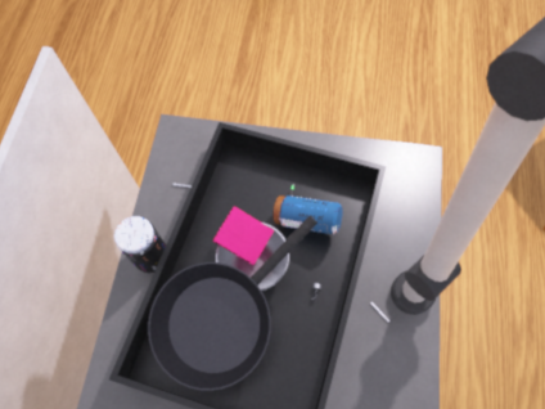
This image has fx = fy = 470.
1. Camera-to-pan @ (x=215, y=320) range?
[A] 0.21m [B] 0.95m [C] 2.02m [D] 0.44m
B
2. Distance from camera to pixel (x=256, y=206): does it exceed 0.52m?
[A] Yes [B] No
A
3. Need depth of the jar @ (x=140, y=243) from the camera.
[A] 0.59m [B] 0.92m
B
